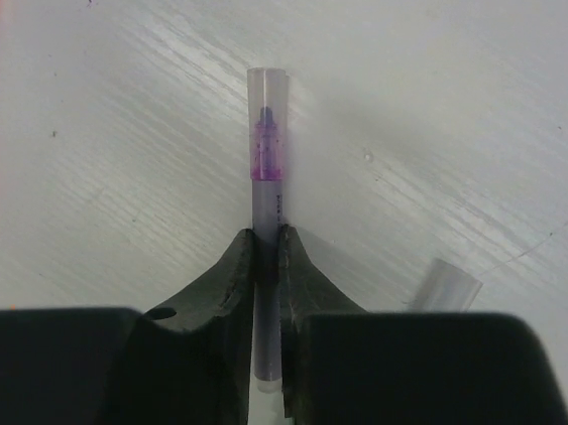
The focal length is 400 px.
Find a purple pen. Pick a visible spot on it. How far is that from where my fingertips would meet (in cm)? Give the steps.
Where the fingertips would meet: pixel (269, 237), depth ≈ 14.9 cm
Purple pen: pixel (266, 82), depth ≈ 14.1 cm
Ahead = object depth − fingertip depth = 14.1 − 14.9 = -0.8 cm
Right of the fingertips ≈ -0.1 cm
Down from the fingertips ≈ -5.6 cm
Total distance = √(ahead² + right² + down²) = √((-0.8)² + (-0.1)² + (-5.6)²) = 5.7 cm
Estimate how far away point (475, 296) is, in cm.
14.6
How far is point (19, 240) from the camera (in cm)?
15.6
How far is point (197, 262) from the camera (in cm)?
15.2
